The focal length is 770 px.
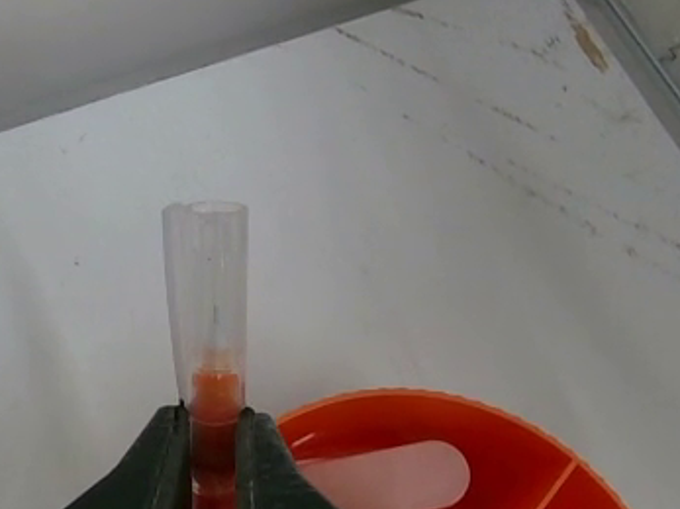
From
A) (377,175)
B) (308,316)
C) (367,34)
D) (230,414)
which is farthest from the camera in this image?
(367,34)

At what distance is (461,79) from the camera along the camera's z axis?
39.8cm

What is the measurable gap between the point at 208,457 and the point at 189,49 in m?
0.312

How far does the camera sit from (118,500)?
9.0cm

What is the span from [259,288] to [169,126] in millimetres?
90

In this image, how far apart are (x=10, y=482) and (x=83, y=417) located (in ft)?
0.121

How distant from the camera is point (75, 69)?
1.231 ft

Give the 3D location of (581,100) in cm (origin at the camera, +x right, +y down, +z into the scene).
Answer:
(11.8, -7.5, 40.5)

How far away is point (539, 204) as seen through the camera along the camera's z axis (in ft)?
1.227

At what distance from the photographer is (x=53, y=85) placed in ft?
1.225

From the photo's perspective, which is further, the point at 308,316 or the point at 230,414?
the point at 308,316

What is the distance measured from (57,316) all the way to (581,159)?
0.255m

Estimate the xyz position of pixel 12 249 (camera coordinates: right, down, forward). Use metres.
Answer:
(-0.140, -0.003, 0.316)

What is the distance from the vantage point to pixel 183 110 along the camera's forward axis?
361 millimetres

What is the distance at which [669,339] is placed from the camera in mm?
355

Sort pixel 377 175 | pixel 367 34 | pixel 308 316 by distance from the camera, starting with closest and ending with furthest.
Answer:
pixel 308 316
pixel 377 175
pixel 367 34

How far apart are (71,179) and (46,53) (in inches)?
2.83

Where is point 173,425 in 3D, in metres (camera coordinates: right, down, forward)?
(-0.028, 0.029, 0.124)

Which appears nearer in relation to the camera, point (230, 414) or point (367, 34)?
point (230, 414)

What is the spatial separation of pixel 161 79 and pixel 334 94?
0.084 meters

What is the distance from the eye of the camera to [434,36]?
407 mm

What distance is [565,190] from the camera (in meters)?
0.380

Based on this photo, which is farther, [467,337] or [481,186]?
[481,186]
